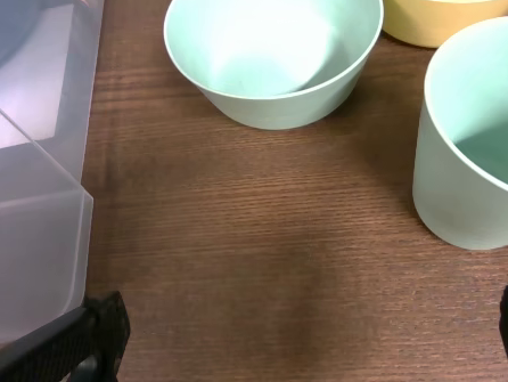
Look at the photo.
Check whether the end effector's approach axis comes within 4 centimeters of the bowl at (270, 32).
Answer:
No.
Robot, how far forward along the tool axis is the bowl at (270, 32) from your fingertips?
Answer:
19.8 centimeters.
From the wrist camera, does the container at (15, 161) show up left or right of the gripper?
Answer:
Left.
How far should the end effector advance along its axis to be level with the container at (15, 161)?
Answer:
8.0 centimeters.
